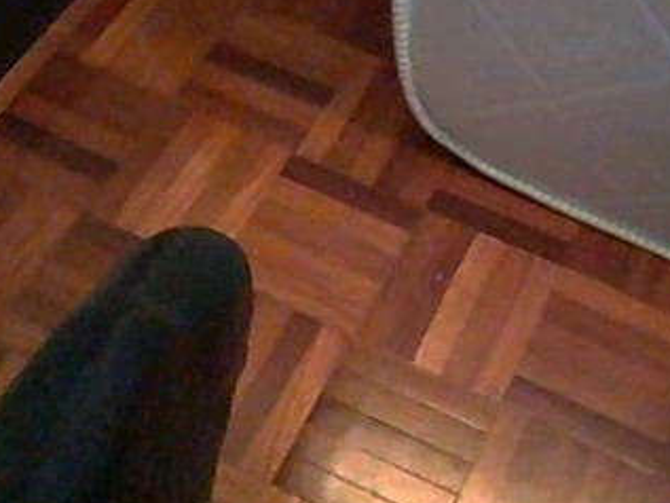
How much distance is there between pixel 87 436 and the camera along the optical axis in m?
0.068

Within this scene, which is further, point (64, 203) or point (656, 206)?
point (64, 203)

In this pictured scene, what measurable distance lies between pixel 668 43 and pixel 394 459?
33.6 cm

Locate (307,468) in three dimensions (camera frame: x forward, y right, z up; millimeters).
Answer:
(612, -17, -151)

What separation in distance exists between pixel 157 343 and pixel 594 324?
1.971ft

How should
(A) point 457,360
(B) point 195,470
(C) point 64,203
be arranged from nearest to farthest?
(B) point 195,470, (A) point 457,360, (C) point 64,203

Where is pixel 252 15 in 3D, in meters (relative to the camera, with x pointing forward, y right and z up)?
(0.792, -0.073, 0.214)

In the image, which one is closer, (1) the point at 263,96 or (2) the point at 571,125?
(2) the point at 571,125

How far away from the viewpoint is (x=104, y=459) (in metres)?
0.068

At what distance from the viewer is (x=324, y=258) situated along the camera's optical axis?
68.1 centimetres

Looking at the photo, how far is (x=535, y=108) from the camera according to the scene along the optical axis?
592 millimetres

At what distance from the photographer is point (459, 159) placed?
2.325 feet

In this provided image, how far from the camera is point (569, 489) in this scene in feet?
1.933

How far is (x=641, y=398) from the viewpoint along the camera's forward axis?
61.1 centimetres

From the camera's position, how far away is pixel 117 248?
699 mm

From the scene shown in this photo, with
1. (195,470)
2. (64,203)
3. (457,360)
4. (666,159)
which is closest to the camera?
(195,470)

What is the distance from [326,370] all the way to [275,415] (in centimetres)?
4.8

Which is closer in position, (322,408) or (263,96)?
(322,408)

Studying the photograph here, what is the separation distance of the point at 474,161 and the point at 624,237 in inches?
5.32

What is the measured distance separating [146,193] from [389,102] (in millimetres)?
214

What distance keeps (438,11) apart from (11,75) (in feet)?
1.338

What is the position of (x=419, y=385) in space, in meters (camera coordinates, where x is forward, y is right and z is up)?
(0.631, 0.063, -0.099)

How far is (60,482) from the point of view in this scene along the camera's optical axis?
65 millimetres
